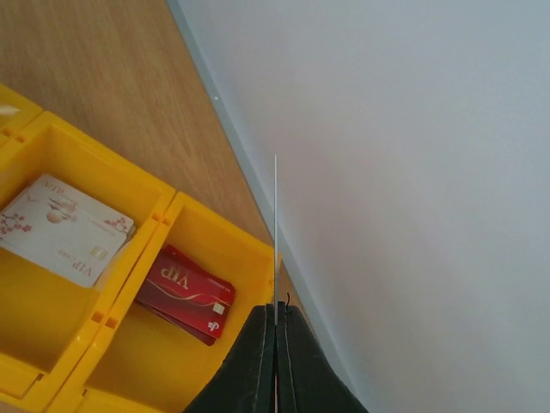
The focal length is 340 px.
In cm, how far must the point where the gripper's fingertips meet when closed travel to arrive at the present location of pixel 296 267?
36.0

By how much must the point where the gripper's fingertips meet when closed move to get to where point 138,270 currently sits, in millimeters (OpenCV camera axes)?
(-99, 15, 153)

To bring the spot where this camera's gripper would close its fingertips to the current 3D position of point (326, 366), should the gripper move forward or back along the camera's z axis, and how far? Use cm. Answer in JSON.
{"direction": "back", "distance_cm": 3.3}

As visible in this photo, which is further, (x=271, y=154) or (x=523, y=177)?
(x=271, y=154)

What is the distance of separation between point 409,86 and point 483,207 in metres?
0.13

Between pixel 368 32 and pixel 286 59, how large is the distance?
4.45 inches

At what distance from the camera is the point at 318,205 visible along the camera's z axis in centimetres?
41.5

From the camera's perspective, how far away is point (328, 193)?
1.315 ft

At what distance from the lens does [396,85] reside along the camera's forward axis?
0.32m

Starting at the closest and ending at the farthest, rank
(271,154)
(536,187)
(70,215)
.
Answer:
(536,187)
(70,215)
(271,154)

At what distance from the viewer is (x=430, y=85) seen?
0.982 feet

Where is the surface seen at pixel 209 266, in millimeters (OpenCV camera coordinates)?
(-65, 64, 345)

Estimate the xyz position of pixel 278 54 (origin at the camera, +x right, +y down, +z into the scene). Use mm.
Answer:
(7, -188, 425)

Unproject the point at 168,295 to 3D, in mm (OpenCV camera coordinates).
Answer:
(-94, 83, 306)

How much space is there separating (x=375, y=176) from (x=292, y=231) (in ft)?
0.47

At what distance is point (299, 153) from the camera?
424mm

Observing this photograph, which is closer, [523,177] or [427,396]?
[523,177]

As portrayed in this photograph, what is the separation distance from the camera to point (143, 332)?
0.30 meters

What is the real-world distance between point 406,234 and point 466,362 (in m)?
0.13

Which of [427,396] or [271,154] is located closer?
[427,396]

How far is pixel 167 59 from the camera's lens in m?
0.48

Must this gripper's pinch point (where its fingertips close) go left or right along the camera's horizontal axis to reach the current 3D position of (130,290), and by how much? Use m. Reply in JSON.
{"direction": "left", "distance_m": 0.102}

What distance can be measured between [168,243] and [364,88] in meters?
0.25

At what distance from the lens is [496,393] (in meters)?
0.30

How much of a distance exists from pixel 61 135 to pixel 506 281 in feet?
1.25

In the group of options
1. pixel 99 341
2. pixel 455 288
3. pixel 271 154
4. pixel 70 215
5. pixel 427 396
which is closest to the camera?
pixel 99 341

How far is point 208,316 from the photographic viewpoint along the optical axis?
0.32m
